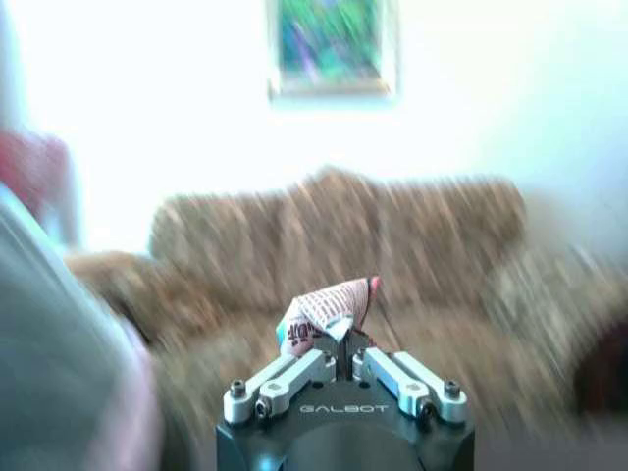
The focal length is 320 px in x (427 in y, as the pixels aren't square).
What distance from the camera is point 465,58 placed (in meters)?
1.010

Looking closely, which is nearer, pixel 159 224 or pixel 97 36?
pixel 159 224

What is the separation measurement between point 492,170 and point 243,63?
862 mm

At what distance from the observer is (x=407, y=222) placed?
903 millimetres

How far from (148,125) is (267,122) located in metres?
0.414

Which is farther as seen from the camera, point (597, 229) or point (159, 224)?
point (597, 229)

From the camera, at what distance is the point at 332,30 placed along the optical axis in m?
1.001

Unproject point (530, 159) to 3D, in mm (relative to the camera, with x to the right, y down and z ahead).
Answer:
(697, -198, 1039)

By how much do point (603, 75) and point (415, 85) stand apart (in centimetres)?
59.4

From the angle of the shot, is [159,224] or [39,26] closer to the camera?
[159,224]

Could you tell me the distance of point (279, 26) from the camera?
39.79 inches

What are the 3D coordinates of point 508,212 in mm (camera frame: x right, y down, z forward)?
(545, -59, 905)

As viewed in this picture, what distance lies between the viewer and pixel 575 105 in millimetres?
1018

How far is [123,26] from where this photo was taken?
3.477 ft

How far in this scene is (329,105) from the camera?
1.041 metres

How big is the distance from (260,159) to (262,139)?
0.049 meters

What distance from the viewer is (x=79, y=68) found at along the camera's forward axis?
3.573 feet

